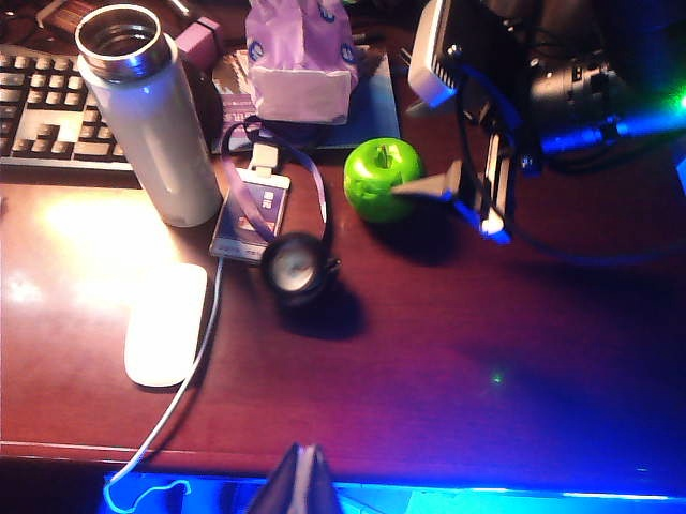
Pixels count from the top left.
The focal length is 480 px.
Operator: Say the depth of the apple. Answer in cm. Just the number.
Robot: 45.3
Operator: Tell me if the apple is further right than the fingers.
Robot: yep
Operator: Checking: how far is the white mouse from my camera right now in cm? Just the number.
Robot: 41.4
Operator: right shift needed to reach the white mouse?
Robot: nope
